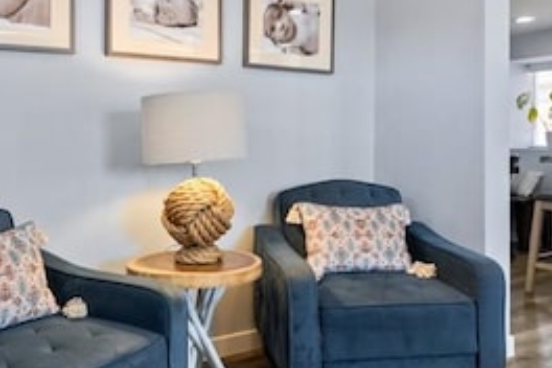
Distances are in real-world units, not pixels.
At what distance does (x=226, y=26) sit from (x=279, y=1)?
12.7 inches

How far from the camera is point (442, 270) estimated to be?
9.05ft

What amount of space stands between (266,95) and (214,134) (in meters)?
0.83

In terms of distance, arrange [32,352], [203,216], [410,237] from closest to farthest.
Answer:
[32,352]
[203,216]
[410,237]

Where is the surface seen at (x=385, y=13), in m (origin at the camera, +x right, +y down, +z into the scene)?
(0.59, -0.93, 3.49)

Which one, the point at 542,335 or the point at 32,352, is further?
the point at 542,335

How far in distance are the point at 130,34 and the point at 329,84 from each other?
1.13 meters

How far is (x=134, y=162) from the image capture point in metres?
2.77

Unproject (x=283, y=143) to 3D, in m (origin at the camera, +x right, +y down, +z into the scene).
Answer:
(0.03, -0.21, 3.23)

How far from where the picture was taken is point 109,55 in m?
2.68

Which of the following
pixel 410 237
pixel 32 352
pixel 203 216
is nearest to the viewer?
pixel 32 352

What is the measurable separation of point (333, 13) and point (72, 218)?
1.71 meters

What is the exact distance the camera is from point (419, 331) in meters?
2.45

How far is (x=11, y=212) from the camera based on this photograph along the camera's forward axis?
8.11 feet

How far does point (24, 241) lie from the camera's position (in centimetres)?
215

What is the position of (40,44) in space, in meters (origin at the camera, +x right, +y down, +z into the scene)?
(-0.93, -0.55, 2.49)

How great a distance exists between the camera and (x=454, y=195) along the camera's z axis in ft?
10.4

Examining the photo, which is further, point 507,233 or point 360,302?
point 507,233

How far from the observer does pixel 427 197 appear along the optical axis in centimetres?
331

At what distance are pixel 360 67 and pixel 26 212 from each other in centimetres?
191

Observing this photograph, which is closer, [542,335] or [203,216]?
[203,216]

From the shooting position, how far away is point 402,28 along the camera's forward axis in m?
3.41

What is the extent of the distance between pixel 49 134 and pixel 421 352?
167cm
